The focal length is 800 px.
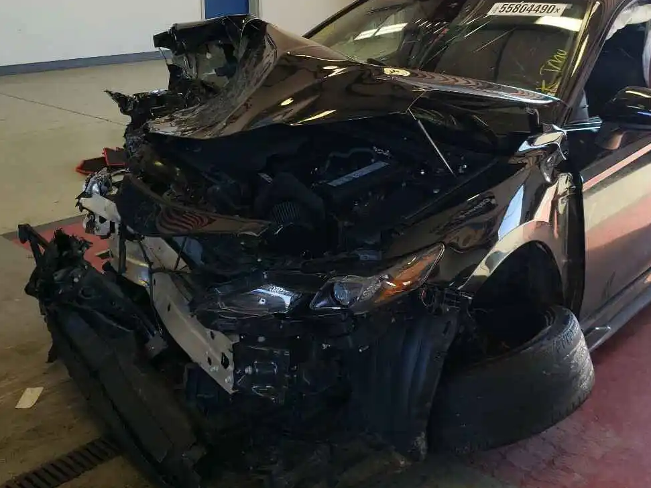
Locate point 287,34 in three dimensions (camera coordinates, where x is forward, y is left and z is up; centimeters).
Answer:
(283, 13, 74)

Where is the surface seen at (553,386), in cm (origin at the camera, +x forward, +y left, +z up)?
(227, -65, -41)

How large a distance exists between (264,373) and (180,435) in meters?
0.37

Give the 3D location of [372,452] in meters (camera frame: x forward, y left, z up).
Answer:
(2.25, -0.13, -0.58)

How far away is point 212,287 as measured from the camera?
2.14m

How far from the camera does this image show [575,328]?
2.39 meters

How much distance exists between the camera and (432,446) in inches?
90.5

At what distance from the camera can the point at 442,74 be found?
264cm

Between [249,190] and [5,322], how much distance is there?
1647 mm

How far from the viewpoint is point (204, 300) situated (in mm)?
2100

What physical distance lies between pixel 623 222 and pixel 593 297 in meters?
0.30

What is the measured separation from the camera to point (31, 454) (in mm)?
2711

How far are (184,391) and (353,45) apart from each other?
170 cm

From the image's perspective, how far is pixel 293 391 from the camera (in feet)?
7.08

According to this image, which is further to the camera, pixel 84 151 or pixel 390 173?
pixel 84 151

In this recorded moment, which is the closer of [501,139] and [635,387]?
[501,139]

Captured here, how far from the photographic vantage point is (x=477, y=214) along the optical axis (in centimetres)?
219

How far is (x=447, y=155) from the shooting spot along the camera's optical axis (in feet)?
7.88

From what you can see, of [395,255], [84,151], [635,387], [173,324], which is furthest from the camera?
[84,151]

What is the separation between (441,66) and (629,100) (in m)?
0.72

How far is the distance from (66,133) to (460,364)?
546 centimetres

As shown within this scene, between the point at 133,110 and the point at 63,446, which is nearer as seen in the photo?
the point at 63,446

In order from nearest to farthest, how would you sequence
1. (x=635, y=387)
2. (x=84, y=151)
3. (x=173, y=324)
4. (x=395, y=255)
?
(x=395, y=255) → (x=173, y=324) → (x=635, y=387) → (x=84, y=151)
